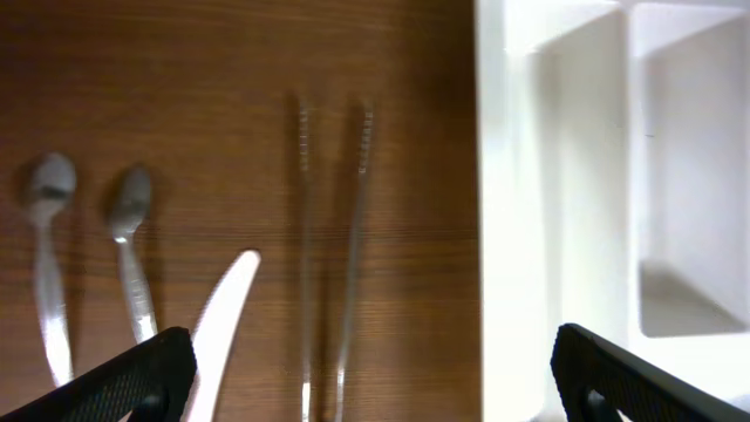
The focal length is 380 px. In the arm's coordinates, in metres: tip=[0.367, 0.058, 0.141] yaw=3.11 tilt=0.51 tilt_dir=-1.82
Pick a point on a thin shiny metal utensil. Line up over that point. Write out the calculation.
Thin shiny metal utensil: pixel (53, 179)
Spot straight below the gripper: (346, 272)
Error right in the picture: about -0.176 m
Error up in the picture: about 0.055 m
Picture right, in the arm's axes = (cos(yaw), sin(yaw)) = (cos(3.11), sin(3.11)) = (-1.000, 0.032)
Picture up, in the arm's axes = (-sin(yaw), cos(yaw)) = (-0.032, -1.000)
Move = error right * picture right + error up * picture up = -0.176 * (-1.000, 0.032) + 0.055 * (-0.032, -1.000) = (0.174, -0.061) m
Goal = tip + move = (0.367, 0.058) + (0.174, -0.061) = (0.541, -0.003) m
Distance to move = sqrt(0.174^2 + (-0.061)^2) = 0.184 m
Lined up already (within 0.02 m)? 0.184 >= 0.02, so no
